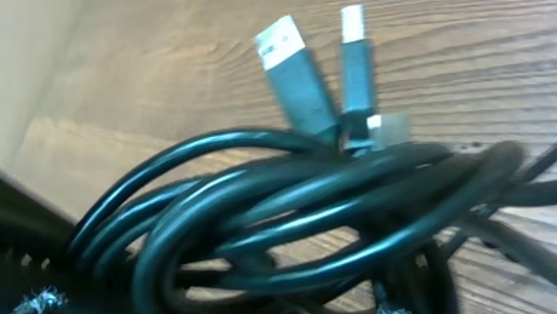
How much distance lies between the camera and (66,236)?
0.368 ft

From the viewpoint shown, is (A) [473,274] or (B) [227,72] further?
(B) [227,72]

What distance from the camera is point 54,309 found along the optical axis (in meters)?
0.084

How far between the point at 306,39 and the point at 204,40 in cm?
16.0

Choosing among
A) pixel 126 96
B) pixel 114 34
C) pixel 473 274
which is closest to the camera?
pixel 473 274

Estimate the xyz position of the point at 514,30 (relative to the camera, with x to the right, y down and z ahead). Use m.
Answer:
(0.149, -0.080, 0.312)

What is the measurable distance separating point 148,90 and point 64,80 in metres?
0.298

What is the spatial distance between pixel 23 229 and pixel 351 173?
3.14 inches

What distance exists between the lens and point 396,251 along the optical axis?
8.9cm

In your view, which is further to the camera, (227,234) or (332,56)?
(332,56)

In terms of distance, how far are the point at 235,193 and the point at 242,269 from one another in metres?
0.016

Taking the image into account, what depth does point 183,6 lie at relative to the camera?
0.608 meters

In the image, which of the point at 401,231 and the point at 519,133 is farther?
the point at 519,133

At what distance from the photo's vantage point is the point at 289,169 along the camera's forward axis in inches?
3.73

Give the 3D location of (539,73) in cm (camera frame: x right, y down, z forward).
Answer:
(15.2, -4.9, 29.2)

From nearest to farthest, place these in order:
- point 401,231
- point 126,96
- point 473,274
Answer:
point 401,231, point 473,274, point 126,96

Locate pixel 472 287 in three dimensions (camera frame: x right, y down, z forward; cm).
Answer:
(10.4, 7.1, 26.6)

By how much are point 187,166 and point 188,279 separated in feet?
1.209

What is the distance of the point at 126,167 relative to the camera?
53.5 cm

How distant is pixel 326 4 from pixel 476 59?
16.0 centimetres

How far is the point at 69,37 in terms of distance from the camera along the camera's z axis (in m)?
0.845

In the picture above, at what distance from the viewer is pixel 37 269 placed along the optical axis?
103mm

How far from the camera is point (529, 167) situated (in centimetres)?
27.3
